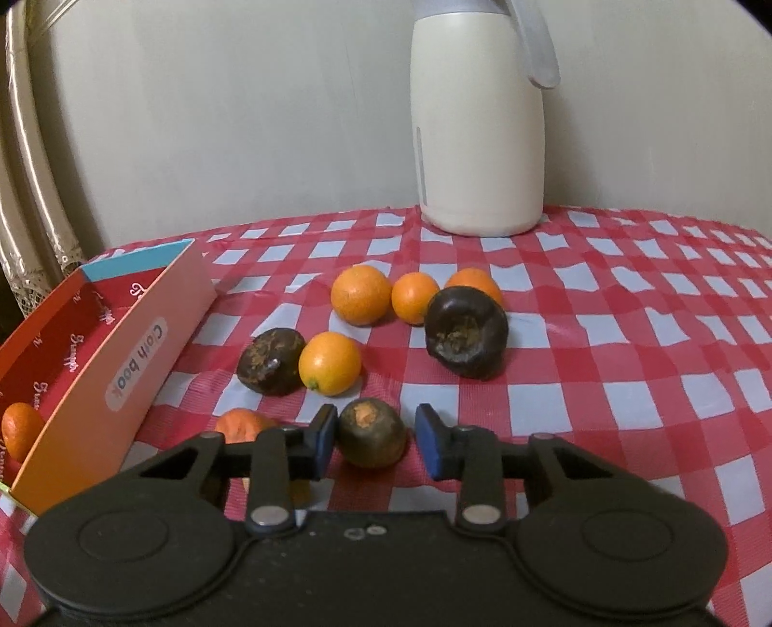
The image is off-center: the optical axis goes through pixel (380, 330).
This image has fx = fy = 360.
Could you estimate the x, y, z coordinates of the white thermos jug relative to the camera? I'd like them in cm, and the axes are x right, y down, z forward. (8.4, -20.9, 21.6)
